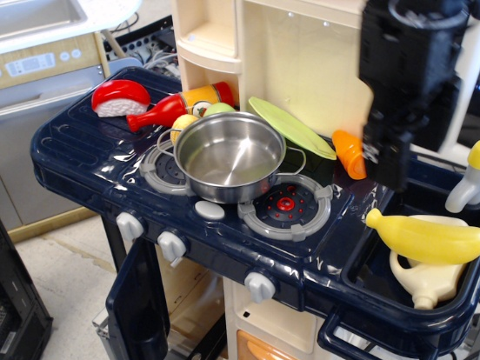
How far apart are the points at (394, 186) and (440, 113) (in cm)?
6.6
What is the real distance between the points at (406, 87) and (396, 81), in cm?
0.7
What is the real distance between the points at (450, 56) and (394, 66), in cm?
5.1
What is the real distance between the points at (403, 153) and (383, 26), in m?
0.074
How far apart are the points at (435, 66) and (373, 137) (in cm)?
5.4
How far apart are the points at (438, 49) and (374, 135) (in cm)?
5.9
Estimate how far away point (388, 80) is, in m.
0.320
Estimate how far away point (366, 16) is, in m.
0.303
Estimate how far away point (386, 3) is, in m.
0.298
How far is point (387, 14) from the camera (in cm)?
29.4
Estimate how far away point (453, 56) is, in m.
0.338
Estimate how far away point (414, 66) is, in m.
0.303
